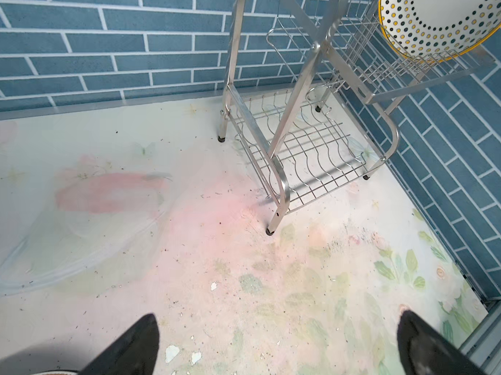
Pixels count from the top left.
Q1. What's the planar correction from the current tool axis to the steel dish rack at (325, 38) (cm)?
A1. Right: 4.5 centimetres, up: 9.3 centimetres.

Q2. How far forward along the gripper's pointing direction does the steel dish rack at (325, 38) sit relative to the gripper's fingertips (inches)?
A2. 7.7 inches.

